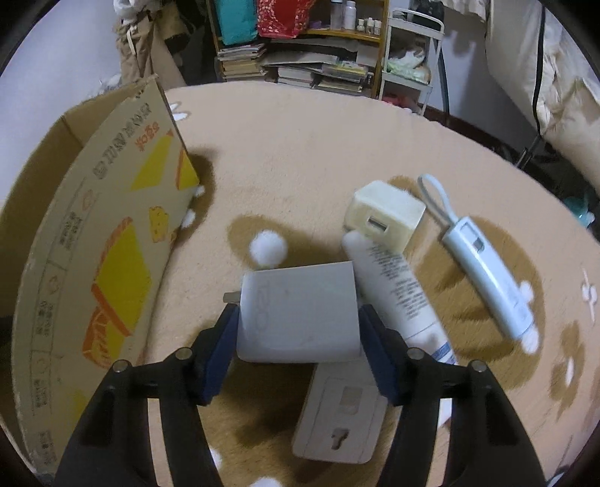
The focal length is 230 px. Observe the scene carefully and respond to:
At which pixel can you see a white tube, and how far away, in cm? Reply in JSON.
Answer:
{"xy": [397, 288], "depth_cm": 12.6}

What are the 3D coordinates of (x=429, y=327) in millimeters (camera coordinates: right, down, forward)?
(74, 45, 110)

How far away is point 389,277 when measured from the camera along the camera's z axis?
0.130m

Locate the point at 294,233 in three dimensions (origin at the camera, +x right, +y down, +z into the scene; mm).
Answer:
(-3, -11, 167)

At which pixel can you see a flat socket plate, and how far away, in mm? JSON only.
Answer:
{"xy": [341, 419], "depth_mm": 102}

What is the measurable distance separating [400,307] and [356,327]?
1.48 inches

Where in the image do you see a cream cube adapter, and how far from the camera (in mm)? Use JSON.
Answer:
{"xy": [386, 214], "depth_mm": 134}

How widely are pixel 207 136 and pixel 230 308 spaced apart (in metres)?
0.206

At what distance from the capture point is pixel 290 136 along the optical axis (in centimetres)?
21.7

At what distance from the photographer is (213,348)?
7.7 centimetres

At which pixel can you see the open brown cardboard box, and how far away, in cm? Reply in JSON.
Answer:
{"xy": [112, 240], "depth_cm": 9.5}

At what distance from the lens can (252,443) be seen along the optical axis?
0.105 metres

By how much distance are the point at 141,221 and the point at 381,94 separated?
3.008ft

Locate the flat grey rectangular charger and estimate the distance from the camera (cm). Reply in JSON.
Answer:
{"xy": [298, 312], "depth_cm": 10.8}

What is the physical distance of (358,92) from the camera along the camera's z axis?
77.2 cm

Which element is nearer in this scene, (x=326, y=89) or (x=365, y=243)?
(x=365, y=243)

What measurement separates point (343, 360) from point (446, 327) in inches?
3.61

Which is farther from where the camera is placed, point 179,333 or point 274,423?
point 179,333

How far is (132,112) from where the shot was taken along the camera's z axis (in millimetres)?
85

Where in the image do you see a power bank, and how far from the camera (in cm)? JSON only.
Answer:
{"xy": [491, 277], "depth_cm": 12.3}

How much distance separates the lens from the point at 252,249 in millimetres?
162

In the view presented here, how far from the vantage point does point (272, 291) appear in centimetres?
11.7

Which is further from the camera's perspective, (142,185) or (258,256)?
(258,256)
